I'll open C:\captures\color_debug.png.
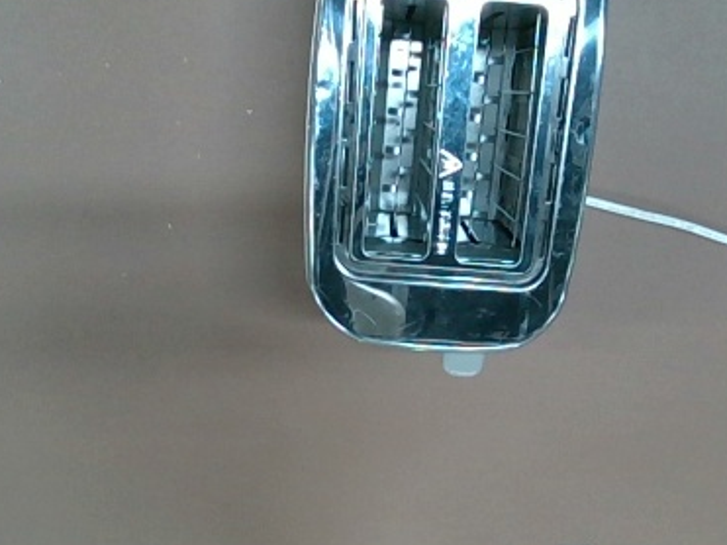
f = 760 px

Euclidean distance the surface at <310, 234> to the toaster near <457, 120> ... 0.101 m
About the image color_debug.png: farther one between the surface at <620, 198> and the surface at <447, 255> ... The surface at <620, 198>
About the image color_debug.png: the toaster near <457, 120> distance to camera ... 0.407 m
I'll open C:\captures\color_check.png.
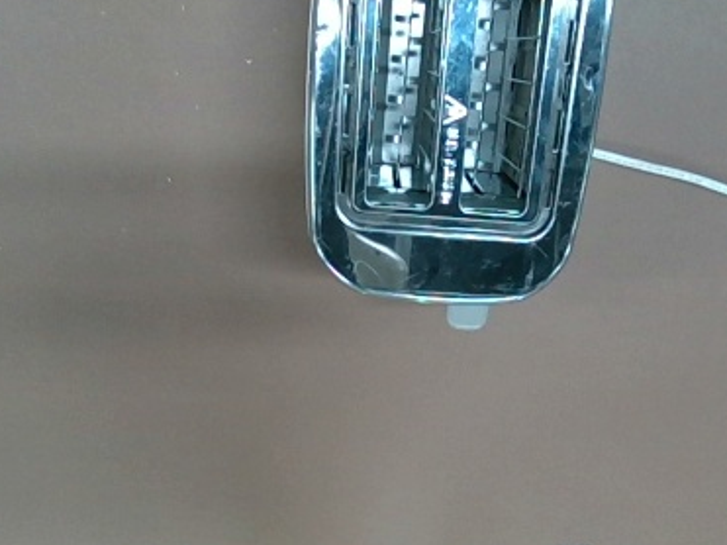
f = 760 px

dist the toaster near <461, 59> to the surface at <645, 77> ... 0.240 m
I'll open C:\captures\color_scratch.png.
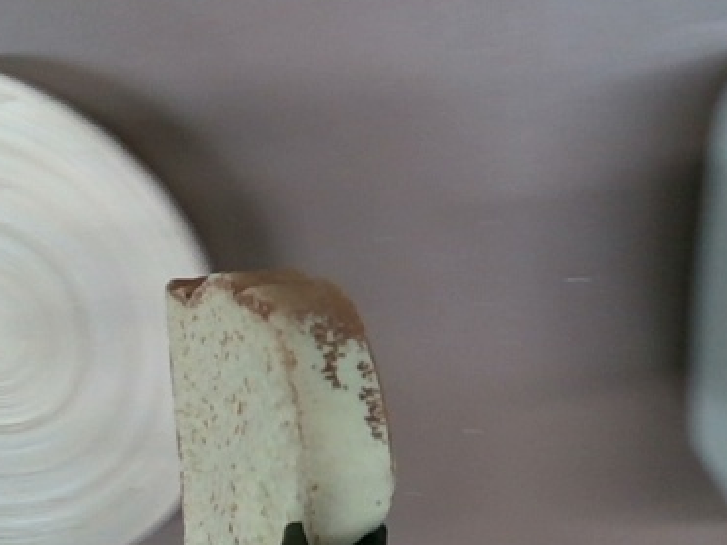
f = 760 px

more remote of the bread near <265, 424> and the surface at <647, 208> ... The surface at <647, 208>
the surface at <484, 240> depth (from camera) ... 0.421 m
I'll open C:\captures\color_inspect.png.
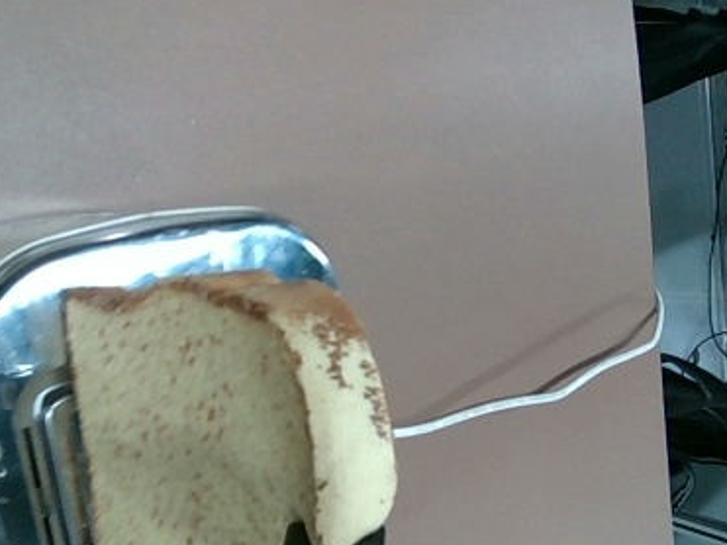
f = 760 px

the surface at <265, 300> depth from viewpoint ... 0.156 m
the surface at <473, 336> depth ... 0.624 m
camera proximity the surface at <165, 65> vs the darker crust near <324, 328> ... The darker crust near <324, 328>
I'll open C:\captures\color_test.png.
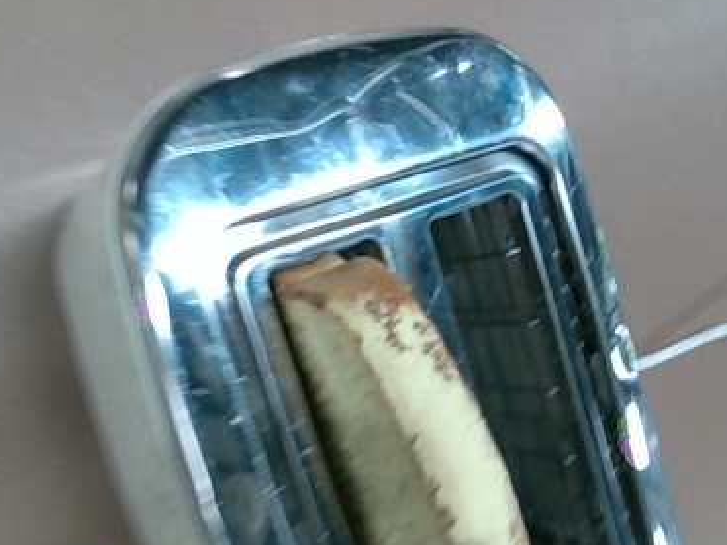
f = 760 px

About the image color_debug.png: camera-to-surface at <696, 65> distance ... 0.568 m
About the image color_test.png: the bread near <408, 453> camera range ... 0.168 m
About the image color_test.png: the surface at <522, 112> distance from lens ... 0.238 m
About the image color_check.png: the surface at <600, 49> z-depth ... 0.391 m
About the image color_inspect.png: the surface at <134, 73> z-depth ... 0.445 m
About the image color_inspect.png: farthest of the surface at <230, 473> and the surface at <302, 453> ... The surface at <230, 473>
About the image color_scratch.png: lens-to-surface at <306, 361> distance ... 0.145 m
